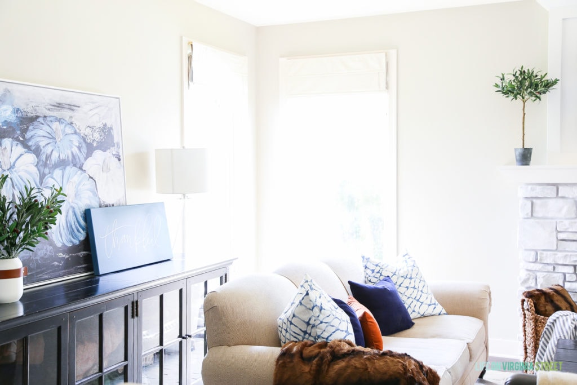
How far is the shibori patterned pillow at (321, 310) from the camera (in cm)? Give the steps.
Opposite edges: (277, 324), (352, 324)
Physical span ≈ 30.9 cm
Apparent span = 352 − 277 = 75 px
Focal length ≈ 580 px
Depth = focal length × physical span ÷ apparent span = 580 × 30.9 ÷ 75 = 239.0 cm
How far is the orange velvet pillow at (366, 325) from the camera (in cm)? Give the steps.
Opposite edges: (350, 295), (373, 349)
Physical span ≈ 27.8 cm
Apparent span = √((373 − 350)² + (349 − 295)²) = 59 px
Depth = focal length × physical span ÷ apparent span = 580 × 27.8 ÷ 59 = 273.3 cm
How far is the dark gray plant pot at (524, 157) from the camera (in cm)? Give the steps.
Opposite edges: (514, 152), (532, 152)
Physical span ≈ 13.1 cm
Apparent span = 532 − 514 = 18 px
Depth = focal length × physical span ÷ apparent span = 580 × 13.1 ÷ 18 = 422.1 cm
